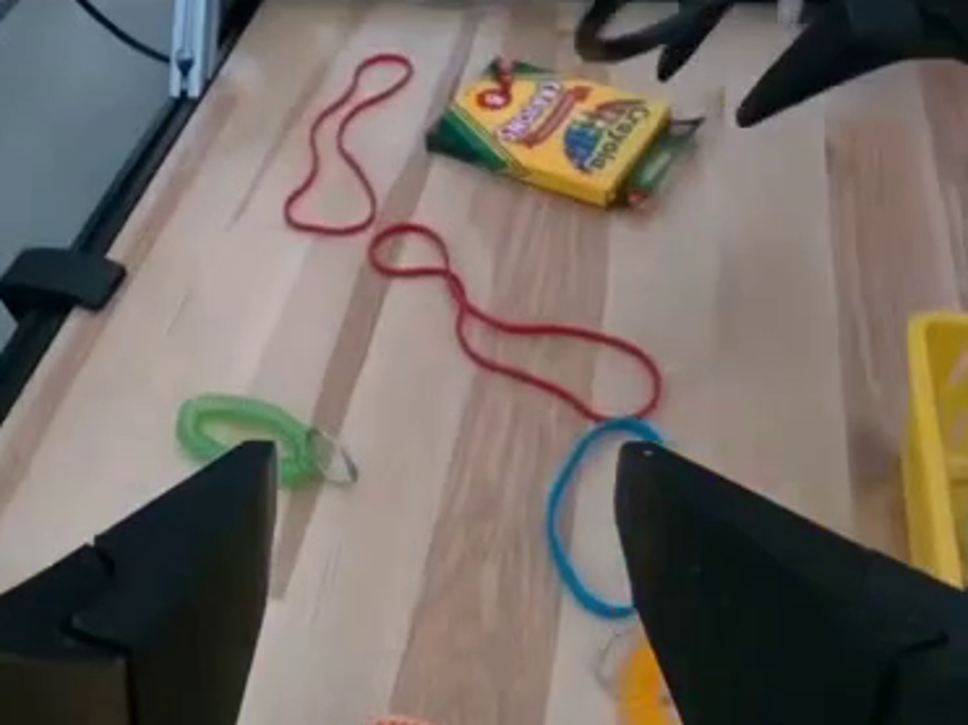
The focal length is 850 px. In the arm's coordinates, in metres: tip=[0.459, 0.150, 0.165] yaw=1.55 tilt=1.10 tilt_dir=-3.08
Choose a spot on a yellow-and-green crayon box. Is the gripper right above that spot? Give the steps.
Yellow-and-green crayon box: pixel (549, 129)
Spot straight below the gripper: below the image
Gap right in the image ≈ 0.053 m
Gap up in the image ≈ 0.280 m
Image right, in the arm's axes = (cos(yaw), sin(yaw)) = (cos(1.55), sin(1.55)) = (0.021, 1.000)
Image up, in the arm's axes = (-sin(yaw), cos(yaw)) = (-1.000, 0.021)
Move = gap right × image right + gap up × image up = 0.053 × (0.021, 1.000) + 0.280 × (-1.000, 0.021) = (-0.279, 0.059) m
Goal = tip + move = (0.459, 0.150) + (-0.279, 0.059) = (0.180, 0.209) m
Distance to move = √((-0.279)² + 0.059²) = 0.285 m
Lined up (within 0.02 m)? 0.285 ≥ 0.02, so no
